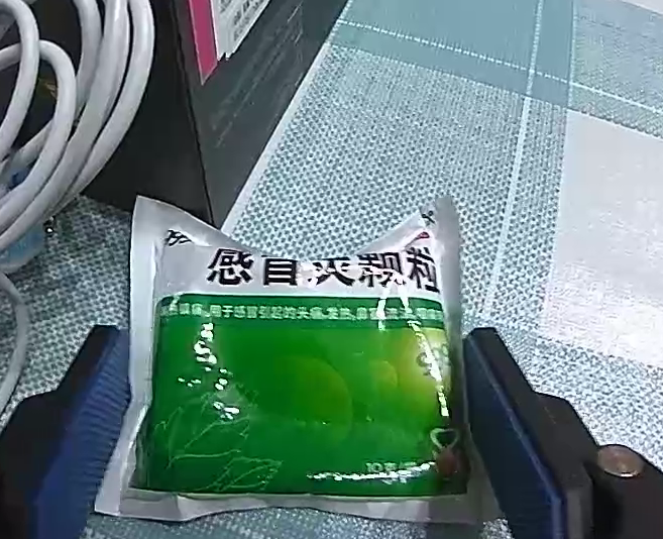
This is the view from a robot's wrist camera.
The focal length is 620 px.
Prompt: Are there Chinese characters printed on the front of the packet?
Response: Yes, there are Chinese characters printed on the front of the packet.

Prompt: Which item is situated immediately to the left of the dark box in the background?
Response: A coiled white cable is situated to the left of the dark box.

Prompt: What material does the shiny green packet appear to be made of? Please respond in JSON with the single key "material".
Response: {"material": "plastic film"}

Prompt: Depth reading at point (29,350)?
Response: 12.9 centimetres.

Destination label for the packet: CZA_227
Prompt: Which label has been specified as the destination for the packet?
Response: CZA_227

